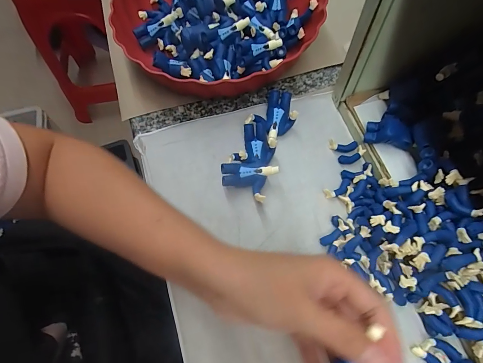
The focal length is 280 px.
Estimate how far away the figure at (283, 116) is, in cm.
30.6
